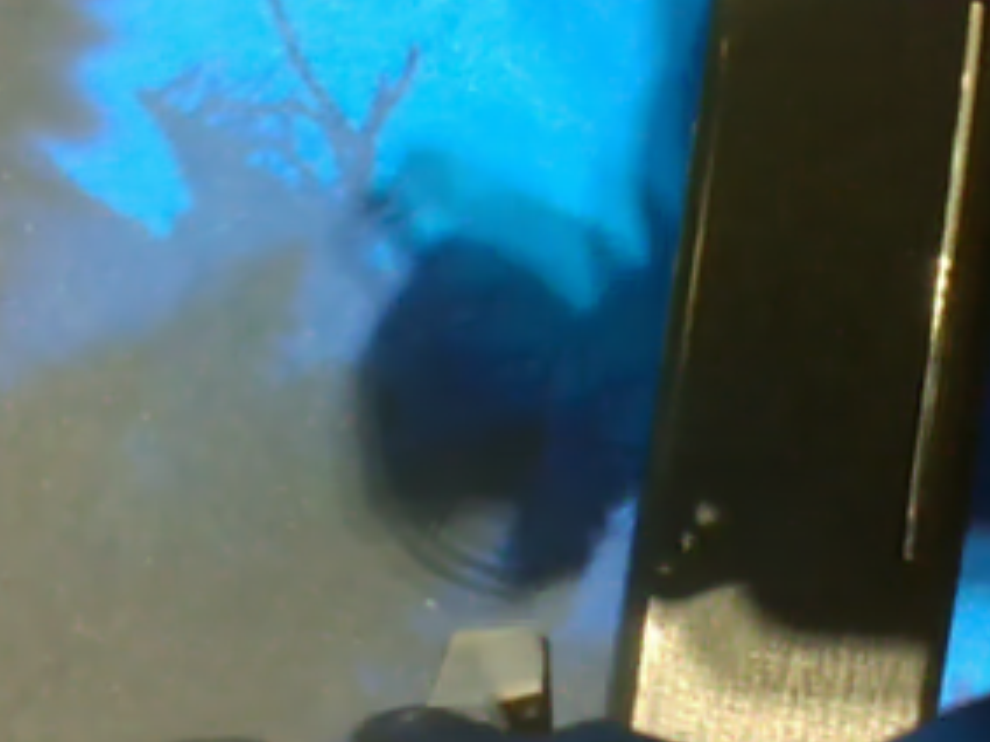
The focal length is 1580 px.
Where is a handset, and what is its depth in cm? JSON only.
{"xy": [823, 344], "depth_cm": 22.0}
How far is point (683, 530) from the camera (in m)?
0.222
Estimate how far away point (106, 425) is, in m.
0.256
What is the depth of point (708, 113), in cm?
22.2
